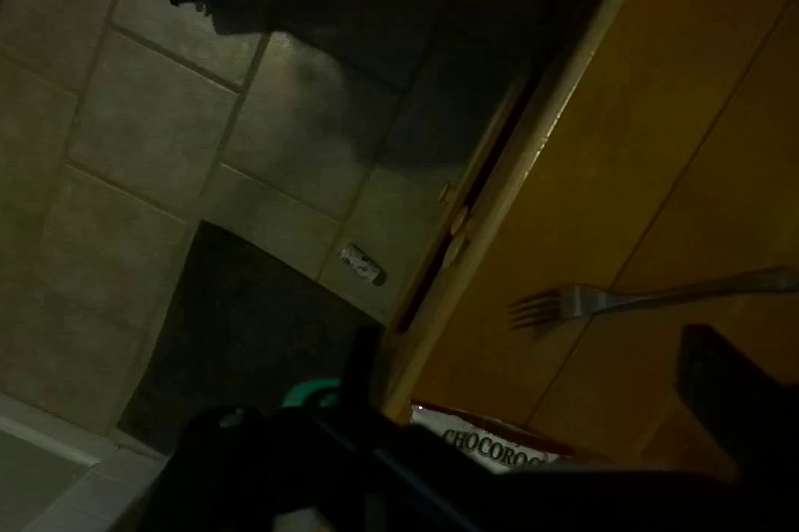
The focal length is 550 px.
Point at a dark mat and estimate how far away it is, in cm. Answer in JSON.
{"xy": [244, 331], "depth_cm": 124.5}
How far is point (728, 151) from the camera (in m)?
0.342
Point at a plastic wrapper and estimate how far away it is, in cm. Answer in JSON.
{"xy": [482, 442], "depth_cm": 35.2}
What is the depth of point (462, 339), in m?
0.376
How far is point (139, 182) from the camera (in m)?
1.161
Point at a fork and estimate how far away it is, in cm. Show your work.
Pixel: (605, 300)
Edge pixels: (508, 311), (795, 272)
Size in the image = sqrt((795 - 508)**2 + (311 - 272)**2) = 290 px
Real size ~ 18.4 cm
Distance from the camera = focal length * real size / size in the image = 550 * 18.4 / 290 = 34.9 cm
